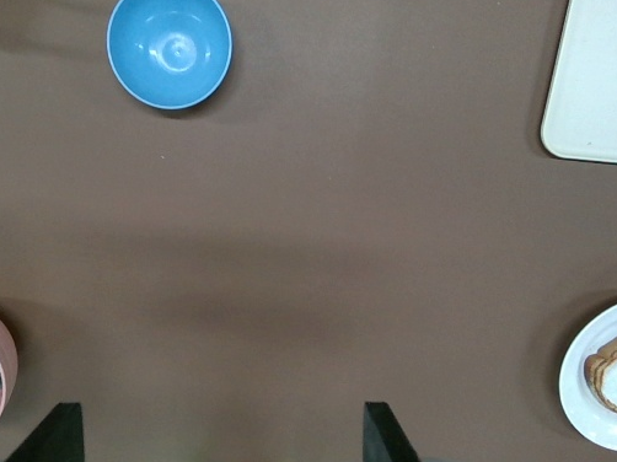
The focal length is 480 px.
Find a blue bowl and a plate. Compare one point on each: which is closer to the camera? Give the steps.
Blue bowl: at (167, 36), depth ≈ 54.3 cm
Plate: at (612, 430), depth ≈ 63.4 cm
Depths: 54.3 < 63.4
Closer to the camera: blue bowl
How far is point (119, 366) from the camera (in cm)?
65.0
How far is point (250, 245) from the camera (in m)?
0.608
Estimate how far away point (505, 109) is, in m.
0.564
